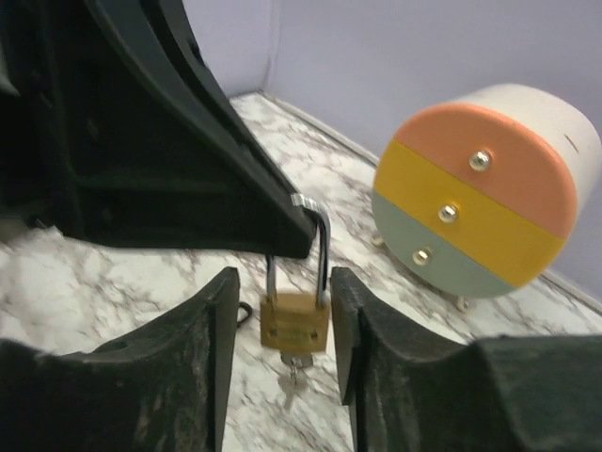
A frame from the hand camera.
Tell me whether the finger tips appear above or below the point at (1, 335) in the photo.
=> above
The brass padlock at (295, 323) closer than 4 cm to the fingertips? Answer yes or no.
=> yes
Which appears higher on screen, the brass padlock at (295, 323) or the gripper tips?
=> the gripper tips
